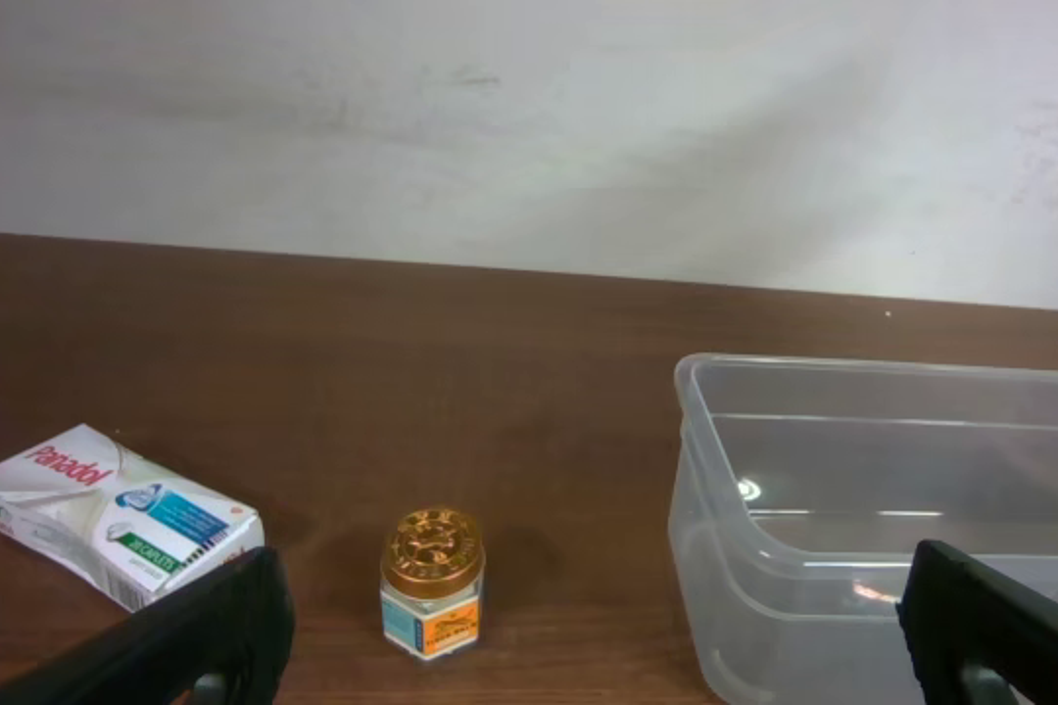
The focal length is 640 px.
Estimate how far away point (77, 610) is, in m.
0.258
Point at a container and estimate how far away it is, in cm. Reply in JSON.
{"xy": [851, 459], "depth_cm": 34.8}
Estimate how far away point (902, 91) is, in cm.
57.8
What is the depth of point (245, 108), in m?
0.532
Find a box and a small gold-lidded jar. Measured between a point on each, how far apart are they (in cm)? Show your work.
Box: at (138, 529), depth ≈ 25.6 cm
Small gold-lidded jar: at (433, 547), depth ≈ 24.6 cm
Difference in the image plane ≈ 12.4 cm
Depth difference = 25.6 − 24.6 = 1.0 cm
Straight-line distance = √(difference in the image plane² + depth difference²) = √(12.4² + 1.0²) = 12.4 cm
